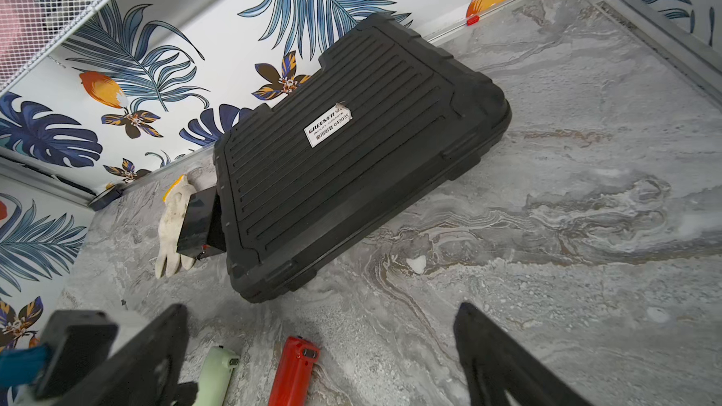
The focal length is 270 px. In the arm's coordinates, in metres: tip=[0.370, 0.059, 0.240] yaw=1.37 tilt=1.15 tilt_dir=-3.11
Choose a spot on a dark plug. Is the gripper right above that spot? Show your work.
Dark plug: pixel (309, 353)
Spot straight below the gripper: (433, 358)
Offset right in the picture: about -0.123 m
Offset up in the picture: about 0.004 m
Picture right, in the arm's axes = (cos(yaw), sin(yaw)) = (cos(1.37), sin(1.37)) = (0.199, 0.980)
Picture up, in the arm's axes = (-sin(yaw), cos(yaw)) = (-0.980, 0.199)
Move = offset right * picture right + offset up * picture up = -0.123 * (0.199, 0.980) + 0.004 * (-0.980, 0.199) = (-0.028, -0.120) m
Target = tip + move = (0.370, 0.059) + (-0.028, -0.120) = (0.342, -0.061) m
Distance to move = sqrt((-0.028)^2 + (-0.120)^2) = 0.123 m
Lined up (within 0.02 m)? 0.123 >= 0.02, so no
